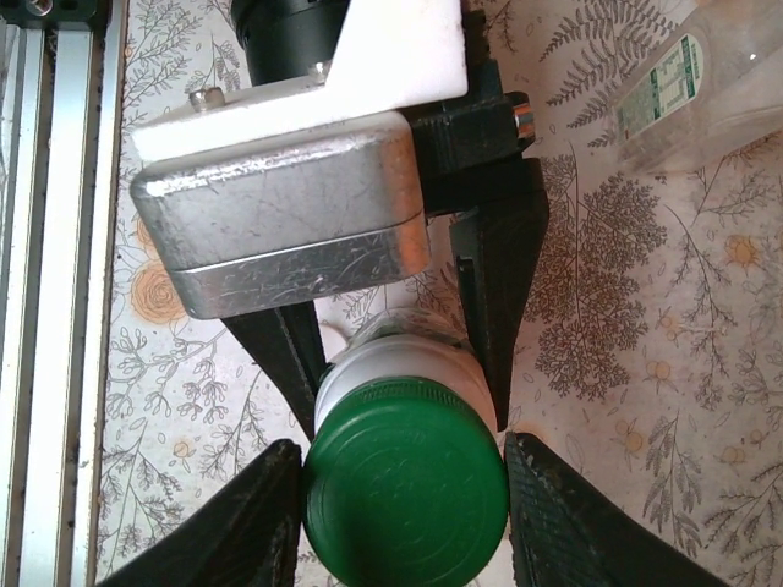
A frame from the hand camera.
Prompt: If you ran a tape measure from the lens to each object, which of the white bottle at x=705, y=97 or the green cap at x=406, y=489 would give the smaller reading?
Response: the green cap

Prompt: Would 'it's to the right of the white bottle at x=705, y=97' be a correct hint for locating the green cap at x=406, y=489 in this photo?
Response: no

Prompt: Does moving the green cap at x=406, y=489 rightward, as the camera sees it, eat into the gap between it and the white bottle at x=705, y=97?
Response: yes

